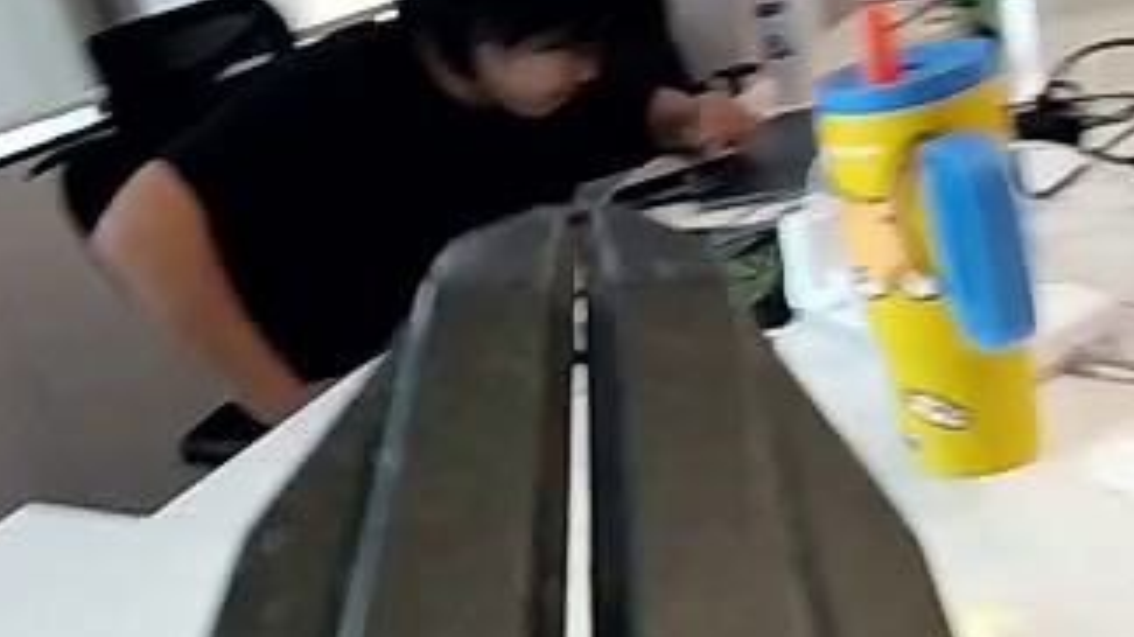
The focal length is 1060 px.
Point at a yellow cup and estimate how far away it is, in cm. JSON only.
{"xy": [939, 267], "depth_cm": 44.3}
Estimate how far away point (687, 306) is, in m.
0.075
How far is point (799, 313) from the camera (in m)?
0.688
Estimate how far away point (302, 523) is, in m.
0.064
